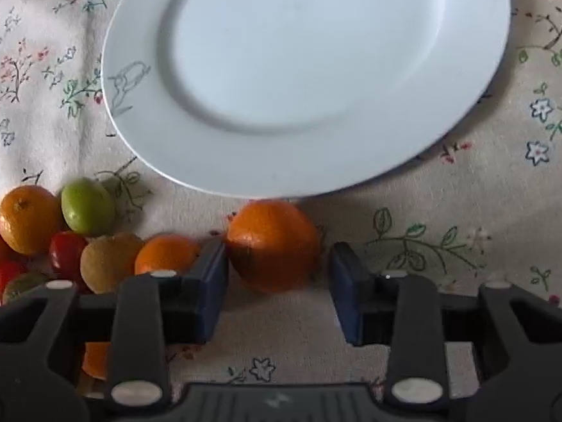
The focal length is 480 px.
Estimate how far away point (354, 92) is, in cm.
19.7
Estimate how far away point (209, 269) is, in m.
0.117
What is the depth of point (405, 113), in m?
0.180
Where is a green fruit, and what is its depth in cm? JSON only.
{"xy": [88, 206], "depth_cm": 19.8}
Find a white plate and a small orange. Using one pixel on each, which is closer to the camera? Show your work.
White plate: pixel (320, 29), depth ~ 22.0 cm
Small orange: pixel (270, 240), depth ~ 14.0 cm
Compare the depths: 14.0 < 22.0
Answer: small orange
